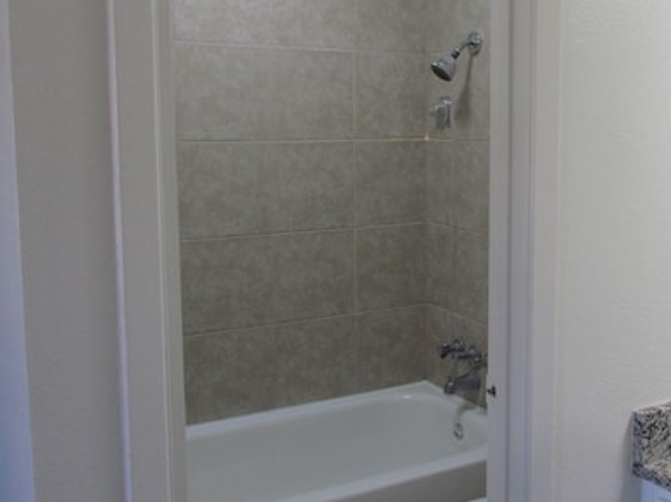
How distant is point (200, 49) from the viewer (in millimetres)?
2589

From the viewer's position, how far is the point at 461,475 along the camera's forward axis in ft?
7.80

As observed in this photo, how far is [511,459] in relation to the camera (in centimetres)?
127

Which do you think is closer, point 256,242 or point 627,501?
point 627,501

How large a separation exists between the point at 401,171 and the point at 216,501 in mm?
1406

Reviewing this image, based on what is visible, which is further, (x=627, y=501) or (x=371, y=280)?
(x=371, y=280)

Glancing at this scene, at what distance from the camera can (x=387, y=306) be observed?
9.88 feet

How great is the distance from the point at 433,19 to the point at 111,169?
2.19 meters

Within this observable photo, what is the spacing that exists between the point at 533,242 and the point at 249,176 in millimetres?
1679

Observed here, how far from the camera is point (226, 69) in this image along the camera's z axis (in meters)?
2.63

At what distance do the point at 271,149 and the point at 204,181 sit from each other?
0.89 feet

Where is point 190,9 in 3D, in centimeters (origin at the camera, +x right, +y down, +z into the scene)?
(-49, -83, 256)

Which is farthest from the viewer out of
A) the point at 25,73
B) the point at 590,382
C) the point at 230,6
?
the point at 230,6

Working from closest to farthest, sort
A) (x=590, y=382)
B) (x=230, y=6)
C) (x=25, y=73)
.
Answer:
(x=25, y=73) → (x=590, y=382) → (x=230, y=6)

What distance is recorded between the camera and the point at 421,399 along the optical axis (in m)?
3.01

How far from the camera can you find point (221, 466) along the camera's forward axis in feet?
9.13

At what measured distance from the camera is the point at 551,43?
45.0 inches

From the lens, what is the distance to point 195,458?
8.98ft

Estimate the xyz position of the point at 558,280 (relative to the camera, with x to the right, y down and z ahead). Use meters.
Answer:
(0.37, 0.05, 1.21)

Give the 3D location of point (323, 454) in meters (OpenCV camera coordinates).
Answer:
(-0.04, 0.79, 2.95)

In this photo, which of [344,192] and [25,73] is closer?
[25,73]

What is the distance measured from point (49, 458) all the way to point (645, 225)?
100cm

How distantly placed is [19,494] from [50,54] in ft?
2.31
